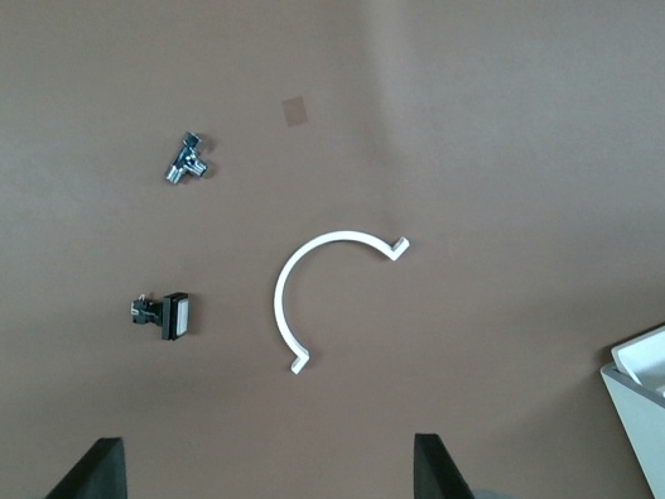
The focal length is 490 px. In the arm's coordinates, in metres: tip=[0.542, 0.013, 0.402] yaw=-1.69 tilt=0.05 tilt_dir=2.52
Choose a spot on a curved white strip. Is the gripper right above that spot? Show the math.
Curved white strip: pixel (345, 235)
Going straight down, the gripper lands at: (303, 266)
Gap right in the picture: about 0.048 m
Gap up in the picture: about 0.036 m
Picture right, in the arm's axes = (cos(yaw), sin(yaw)) = (cos(-1.69), sin(-1.69)) = (-0.119, -0.993)
Picture up, in the arm's axes = (-sin(yaw), cos(yaw)) = (0.993, -0.119)
Move = gap right * picture right + gap up * picture up = 0.048 * (-0.119, -0.993) + 0.036 * (0.993, -0.119) = (0.030, -0.052) m
Goal = tip + move = (0.542, 0.013) + (0.030, -0.052) = (0.572, -0.039) m
Length of the move = sqrt(0.030^2 + (-0.052)^2) = 0.060 m
Lined up (within 0.02 m)? 0.060 >= 0.02, so no
